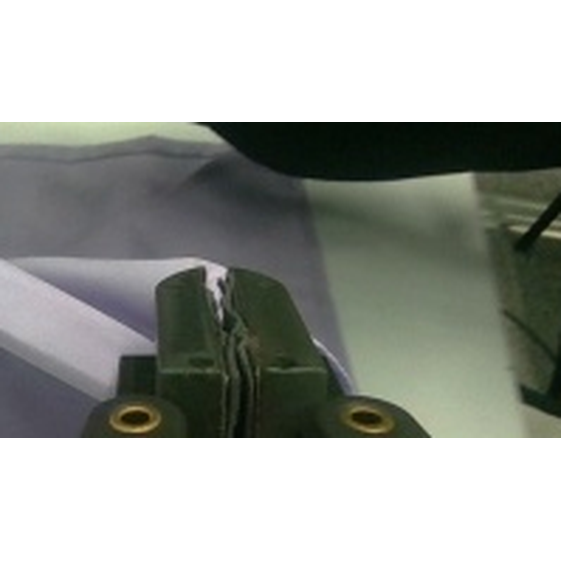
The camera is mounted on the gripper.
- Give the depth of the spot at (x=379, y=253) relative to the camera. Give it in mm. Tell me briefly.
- Its depth is about 278 millimeters.
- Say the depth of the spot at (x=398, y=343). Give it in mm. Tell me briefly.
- 248 millimeters, roughly.
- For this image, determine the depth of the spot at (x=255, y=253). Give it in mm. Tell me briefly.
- 268 millimeters or so.
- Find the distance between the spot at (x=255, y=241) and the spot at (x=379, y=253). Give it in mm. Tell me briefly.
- Somewhere around 53 millimeters.
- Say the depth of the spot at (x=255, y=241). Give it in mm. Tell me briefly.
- Roughly 272 millimeters from the viewpoint.
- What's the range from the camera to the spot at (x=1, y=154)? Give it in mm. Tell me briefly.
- It's 289 millimeters away.
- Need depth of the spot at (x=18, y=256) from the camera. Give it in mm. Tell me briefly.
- 250 millimeters, roughly.
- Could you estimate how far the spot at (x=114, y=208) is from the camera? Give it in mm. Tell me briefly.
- Roughly 275 millimeters.
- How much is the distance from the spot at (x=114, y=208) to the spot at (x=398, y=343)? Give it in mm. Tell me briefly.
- Best guess: 137 millimeters.
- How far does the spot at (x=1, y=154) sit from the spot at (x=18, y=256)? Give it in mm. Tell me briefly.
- Estimated: 71 millimeters.
